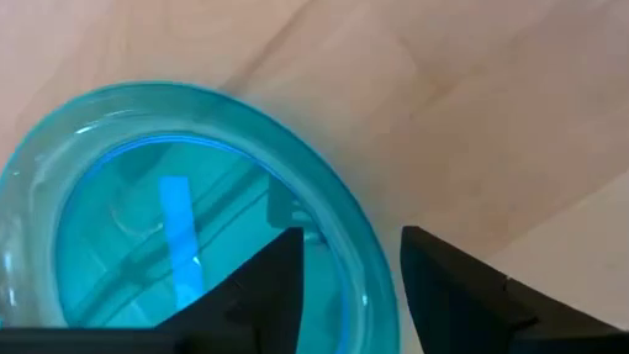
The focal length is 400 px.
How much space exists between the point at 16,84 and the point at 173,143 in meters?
0.067

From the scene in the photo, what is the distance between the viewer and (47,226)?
0.511 feet

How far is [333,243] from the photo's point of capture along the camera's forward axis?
129 mm

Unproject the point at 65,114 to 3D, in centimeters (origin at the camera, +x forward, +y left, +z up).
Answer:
(14.1, 8.9, 2.2)

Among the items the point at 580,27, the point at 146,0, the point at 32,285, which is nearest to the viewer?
the point at 580,27

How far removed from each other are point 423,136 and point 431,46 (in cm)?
2.6

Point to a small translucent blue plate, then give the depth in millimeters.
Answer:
[163, 227], 142 millimeters

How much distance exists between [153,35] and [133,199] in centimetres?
5.7

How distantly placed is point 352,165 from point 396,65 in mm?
32

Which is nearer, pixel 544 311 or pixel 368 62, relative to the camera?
pixel 544 311

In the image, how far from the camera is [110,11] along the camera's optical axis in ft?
0.435

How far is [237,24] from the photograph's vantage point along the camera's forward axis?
12.4cm

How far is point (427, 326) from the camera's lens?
0.086 m

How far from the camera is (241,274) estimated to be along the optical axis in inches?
2.98

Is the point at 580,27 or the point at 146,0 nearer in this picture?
the point at 580,27

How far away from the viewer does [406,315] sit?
0.129 meters

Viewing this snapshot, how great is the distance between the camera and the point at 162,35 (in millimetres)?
130

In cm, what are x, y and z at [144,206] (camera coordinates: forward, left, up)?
(14.3, 6.1, -1.1)
